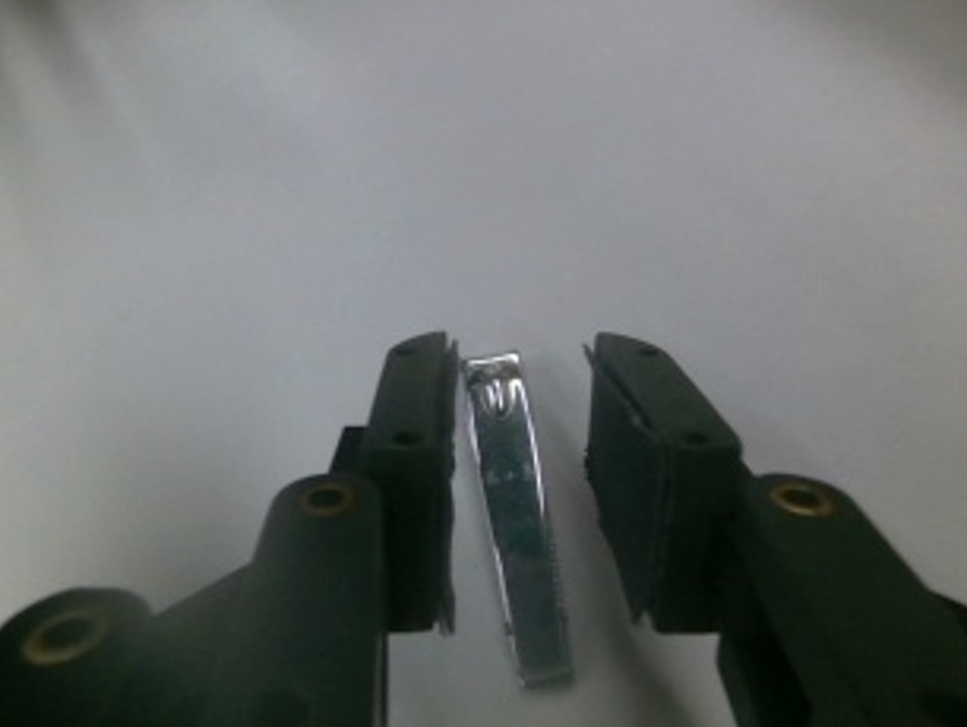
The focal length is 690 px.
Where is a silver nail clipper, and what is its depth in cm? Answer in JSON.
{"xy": [516, 504], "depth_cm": 10.0}
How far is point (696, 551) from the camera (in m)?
0.071
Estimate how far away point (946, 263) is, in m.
0.133
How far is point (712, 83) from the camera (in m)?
0.168
